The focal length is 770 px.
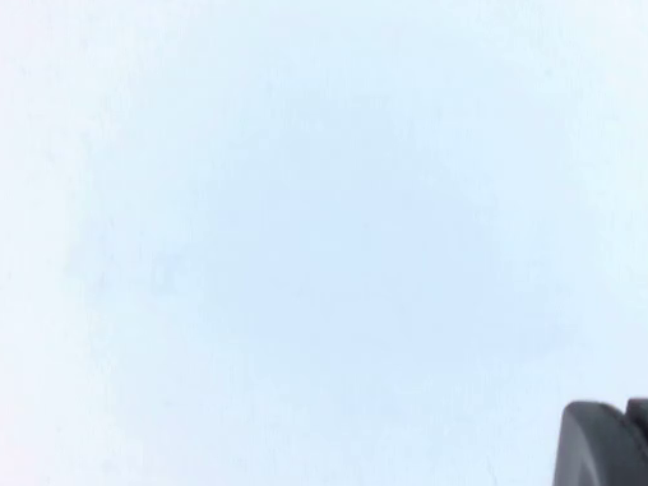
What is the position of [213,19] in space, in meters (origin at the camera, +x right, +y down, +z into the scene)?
(-0.061, -0.124, 0.432)

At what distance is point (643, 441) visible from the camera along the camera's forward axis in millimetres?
97

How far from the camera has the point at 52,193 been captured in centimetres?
43.7

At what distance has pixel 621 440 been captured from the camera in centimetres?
9.6

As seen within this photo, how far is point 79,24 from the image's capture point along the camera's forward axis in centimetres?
43.8

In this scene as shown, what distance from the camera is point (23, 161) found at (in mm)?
439

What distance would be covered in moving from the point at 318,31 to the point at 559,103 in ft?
0.445

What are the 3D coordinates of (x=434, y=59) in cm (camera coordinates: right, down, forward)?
(6.0, -10.0, 42.2)

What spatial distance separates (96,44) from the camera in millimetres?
437

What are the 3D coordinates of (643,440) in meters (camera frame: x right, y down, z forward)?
(0.040, 0.025, 0.098)

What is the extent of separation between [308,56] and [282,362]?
0.169 meters

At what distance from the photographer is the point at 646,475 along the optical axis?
0.087m

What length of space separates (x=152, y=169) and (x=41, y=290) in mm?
93

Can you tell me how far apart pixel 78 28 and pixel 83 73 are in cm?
2.5

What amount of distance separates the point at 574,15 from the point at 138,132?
0.245m

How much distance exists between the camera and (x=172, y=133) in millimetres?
435

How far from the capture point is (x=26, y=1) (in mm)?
442

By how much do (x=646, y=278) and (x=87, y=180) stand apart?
307 millimetres
